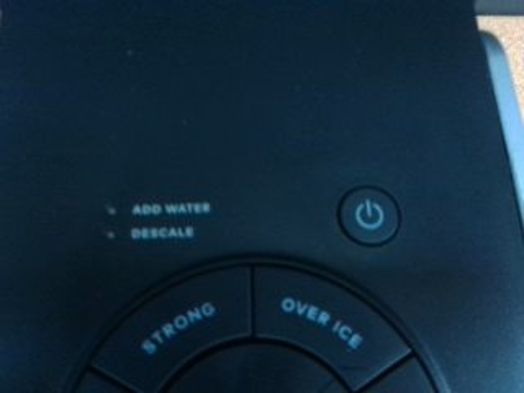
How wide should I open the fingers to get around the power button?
0.011 meters
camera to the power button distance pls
0.099 meters
